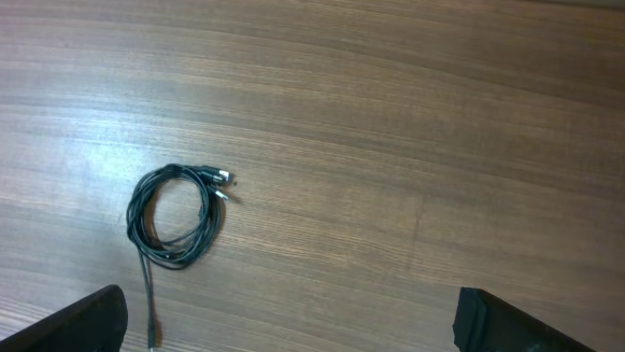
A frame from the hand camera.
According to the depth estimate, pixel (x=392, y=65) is 47.1 cm from the camera.
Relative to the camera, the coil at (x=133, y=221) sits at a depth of 42.8 cm.
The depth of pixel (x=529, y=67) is 46.5 cm.
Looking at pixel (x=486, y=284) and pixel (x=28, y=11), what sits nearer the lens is pixel (x=486, y=284).
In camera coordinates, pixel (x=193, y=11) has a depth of 49.6 cm.
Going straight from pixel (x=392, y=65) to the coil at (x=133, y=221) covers 39.2 cm.
